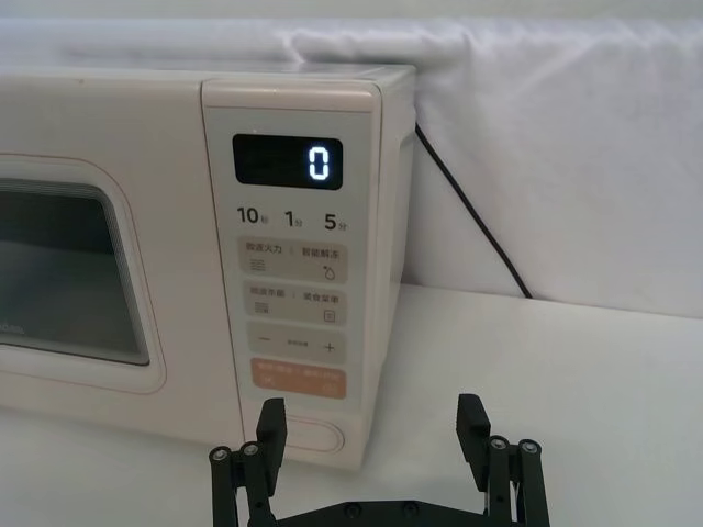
Give me the range from the camera to the button near (310,438). In meters, please. No need to be exact.
=> 0.28 metres.
What is the distance between the camera and point (158,67) (meters)? No need to be exact.
=> 0.46 metres.
How far is point (71,500) from me, looking through this camera (meters)? No need to be exact.
=> 0.28 metres.
